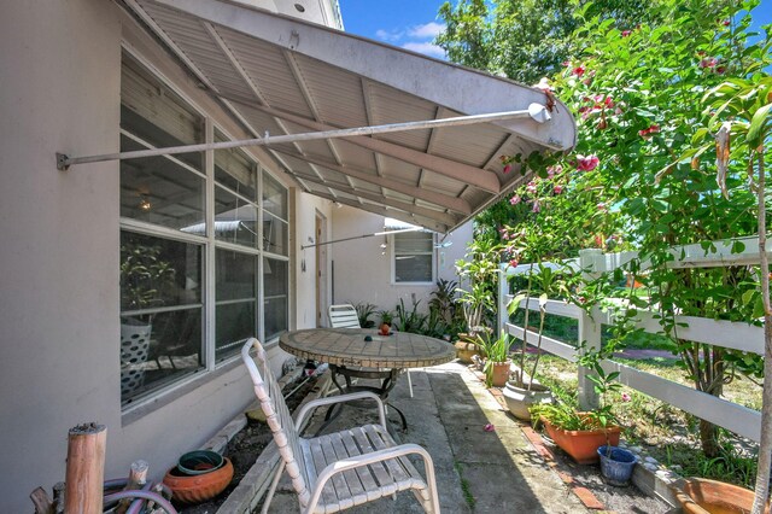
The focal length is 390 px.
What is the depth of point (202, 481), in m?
2.086
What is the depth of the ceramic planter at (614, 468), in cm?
263.7
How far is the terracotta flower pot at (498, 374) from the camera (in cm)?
484.4
